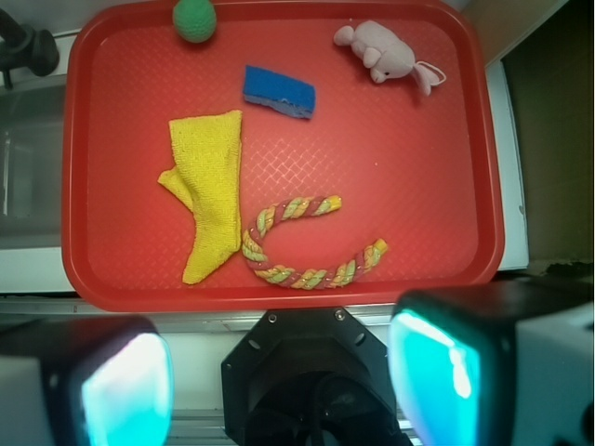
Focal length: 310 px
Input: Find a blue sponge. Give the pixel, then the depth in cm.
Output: column 280, row 91, 27.9 centimeters
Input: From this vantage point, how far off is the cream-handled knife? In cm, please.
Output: Not visible
